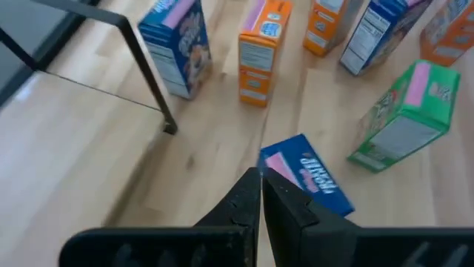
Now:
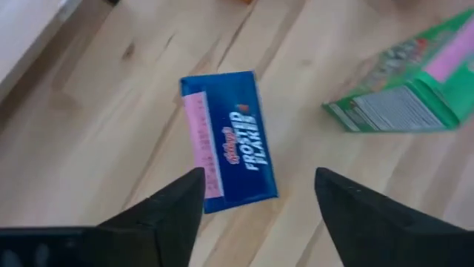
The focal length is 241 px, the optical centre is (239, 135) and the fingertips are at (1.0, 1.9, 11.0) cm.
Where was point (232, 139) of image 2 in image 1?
[307, 176]
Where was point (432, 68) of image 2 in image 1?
[409, 100]
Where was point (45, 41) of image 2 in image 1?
[139, 167]
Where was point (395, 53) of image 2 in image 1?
[381, 104]
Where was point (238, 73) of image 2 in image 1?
[293, 137]
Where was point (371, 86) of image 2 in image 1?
[377, 127]
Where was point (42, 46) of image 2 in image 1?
[138, 169]
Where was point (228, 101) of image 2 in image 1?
[296, 153]
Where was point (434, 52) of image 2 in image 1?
[404, 92]
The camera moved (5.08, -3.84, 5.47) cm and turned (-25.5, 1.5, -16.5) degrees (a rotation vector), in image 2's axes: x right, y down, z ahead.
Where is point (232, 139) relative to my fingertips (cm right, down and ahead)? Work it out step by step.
Match in image 1: (307, 176)
Lens distortion: small
Without the rotation = (307, 176) rotated by (25.5, -1.5, 16.5) degrees = (302, 85)
Shift in x = 302 - 232 = 70 px
Pixels from centre = 302 - 239 = 63 px
Depth = (focal length * move right - pixels from centre * move ahead) / shift = (241 * 5.08 - 63 * 5.47) / 70 = (1224.28 - 344.61) / 70 = 879.67 / 70 = 12.6 cm
Right of the camera = (x - centre x) * depth / focal length = (232 - 239) * 12.6 / 241 = -0.4 cm
Down from the camera = (y - centre y) * depth / focal length = (139 - 135) * 12.6 / 241 = 0.2 cm
Offset = (right, down, depth) - fingertips = (-0.4, 0.2, 12.6) - (1.0, 1.9, 11.0) = (-1.4, -1.7, 1.6) cm
Between the fingers? no
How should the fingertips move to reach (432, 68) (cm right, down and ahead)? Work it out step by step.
Match in image 1: (409, 100)
Lens distortion: small
Without the rotation = (409, 100) rotated by (25.5, -1.5, 16.5) degrees = (440, 38)
Shift in y = 38 - 68 = -30 px
Pixels from centre = 38 - 135 = -97 px
Depth = (focal length * move down - pixels from centre * move ahead) / shift = (241 * (-3.84) - (-97) * 5.47) / (-30) = (-925.44 - (-530.59)) / (-30) = -394.85 / (-30) = 13.2 cm
Right of the camera ~ 10.8 cm
Down from the camera ~ -3.7 cm
Offset = (right, down, depth) - fingertips = (10.8, -3.7, 13.2) - (1.0, 1.9, 11.0) = (9.8, -5.6, 2.2) cm
Between the fingers? no
